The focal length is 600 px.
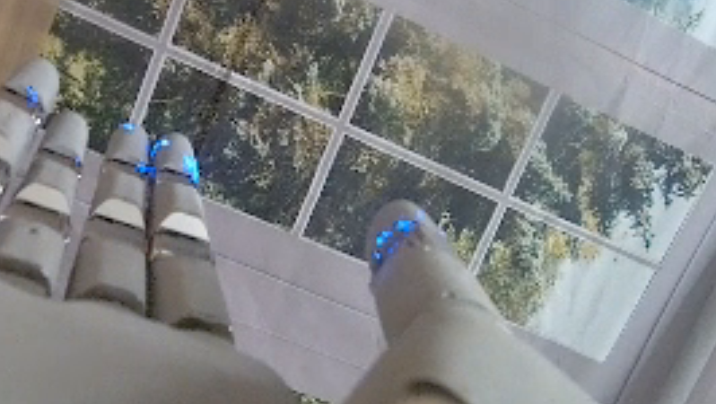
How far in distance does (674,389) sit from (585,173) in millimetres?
266

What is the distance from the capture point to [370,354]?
704 mm

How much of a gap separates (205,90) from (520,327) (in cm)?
43.2

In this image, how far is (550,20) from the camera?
2.201 feet

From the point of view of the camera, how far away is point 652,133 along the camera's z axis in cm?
73.7

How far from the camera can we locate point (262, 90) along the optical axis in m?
0.593

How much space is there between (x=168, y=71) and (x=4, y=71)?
0.596ft

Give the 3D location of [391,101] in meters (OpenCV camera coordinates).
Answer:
(0.028, -0.096, 0.640)

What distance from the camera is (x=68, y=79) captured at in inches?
20.76

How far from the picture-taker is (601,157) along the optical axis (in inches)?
28.66

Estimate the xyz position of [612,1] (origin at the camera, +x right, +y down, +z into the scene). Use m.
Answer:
(0.242, -0.189, 0.685)

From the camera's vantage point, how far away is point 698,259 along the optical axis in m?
0.792

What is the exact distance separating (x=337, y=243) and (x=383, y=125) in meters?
0.124

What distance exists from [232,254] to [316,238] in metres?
0.090

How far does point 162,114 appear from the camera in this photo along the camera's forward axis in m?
0.565

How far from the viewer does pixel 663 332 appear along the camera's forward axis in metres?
0.806

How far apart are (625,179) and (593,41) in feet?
0.475

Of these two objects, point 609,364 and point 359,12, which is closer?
point 359,12

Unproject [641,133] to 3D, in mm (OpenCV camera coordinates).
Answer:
(283, -70, 734)
